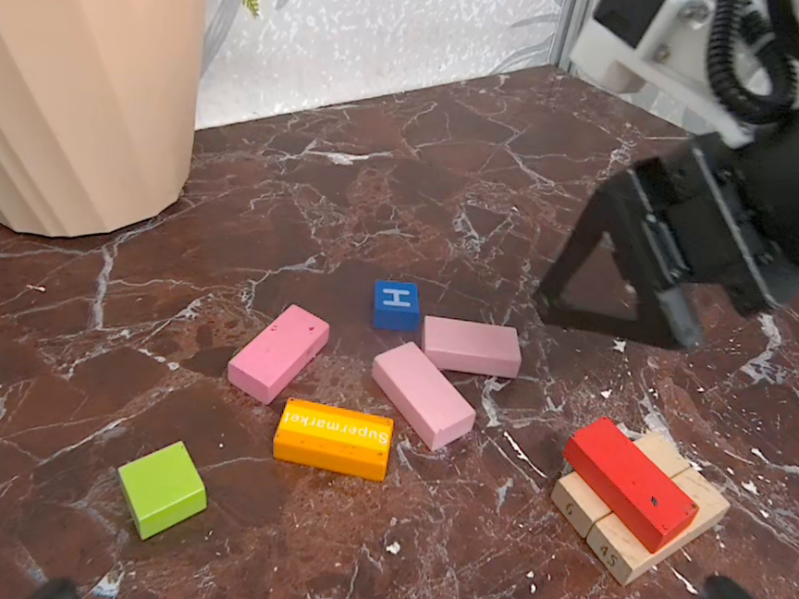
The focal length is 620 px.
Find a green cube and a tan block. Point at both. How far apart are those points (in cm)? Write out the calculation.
Green cube: at (161, 482), depth ≈ 28.5 cm
Tan block: at (610, 540), depth ≈ 29.4 cm
Offset across the image ≈ 21.1 cm
Depth offset = 29.4 − 28.5 = 0.9 cm
Total distance = √(offset across the image² + depth offset²) = √(21.1² + 0.9²) = 21.1 cm
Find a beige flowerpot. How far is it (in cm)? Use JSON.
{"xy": [50, 46], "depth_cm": 34.7}
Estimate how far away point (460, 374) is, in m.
0.39
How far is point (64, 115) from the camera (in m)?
0.37
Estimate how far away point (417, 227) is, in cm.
51.2
